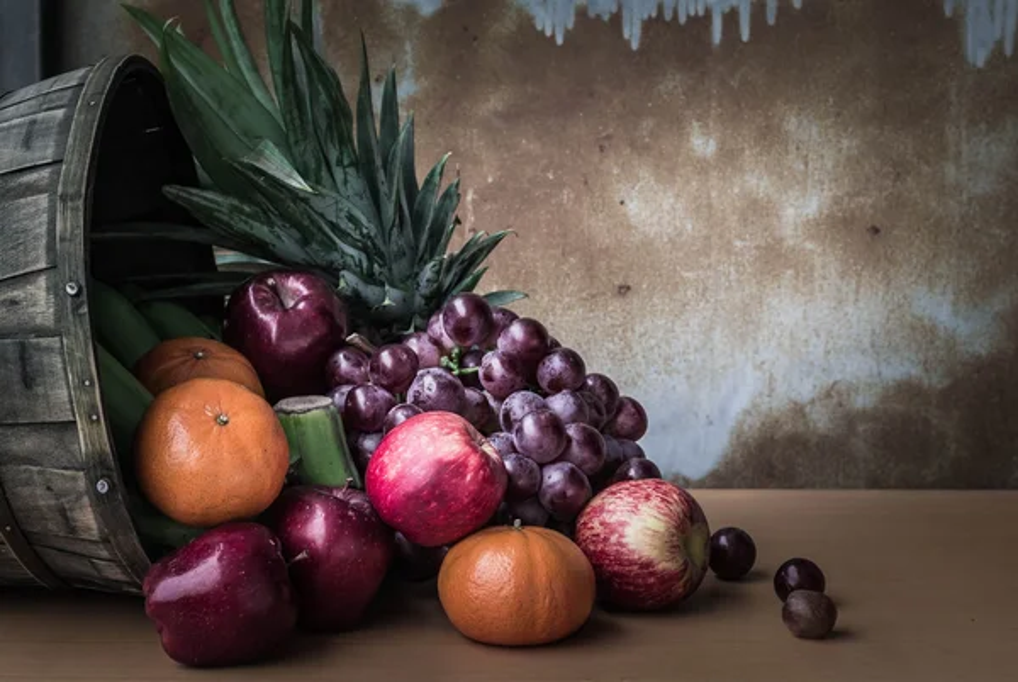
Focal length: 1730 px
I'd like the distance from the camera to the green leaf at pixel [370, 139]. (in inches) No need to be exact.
42

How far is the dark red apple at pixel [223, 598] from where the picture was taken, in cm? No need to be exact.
78

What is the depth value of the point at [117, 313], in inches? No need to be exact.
37

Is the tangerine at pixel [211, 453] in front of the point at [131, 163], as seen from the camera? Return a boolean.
true

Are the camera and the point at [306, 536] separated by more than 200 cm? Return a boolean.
false

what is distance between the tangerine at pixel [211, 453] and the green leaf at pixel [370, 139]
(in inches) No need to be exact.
12

